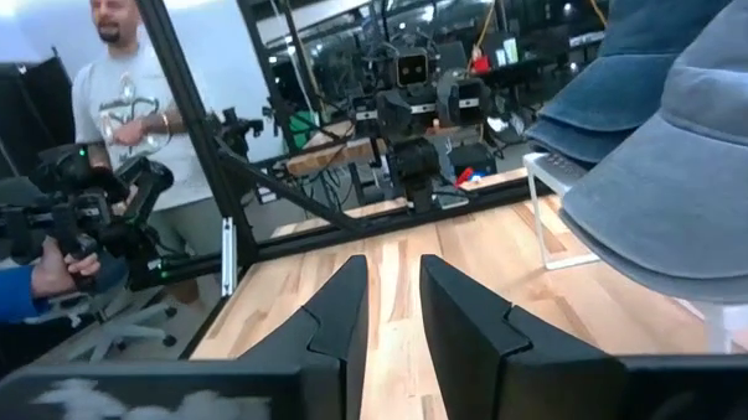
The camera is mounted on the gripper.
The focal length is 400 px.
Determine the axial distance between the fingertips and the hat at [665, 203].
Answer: 3.8in along the approach axis.
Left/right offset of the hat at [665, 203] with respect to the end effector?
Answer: It's 5.7in right.
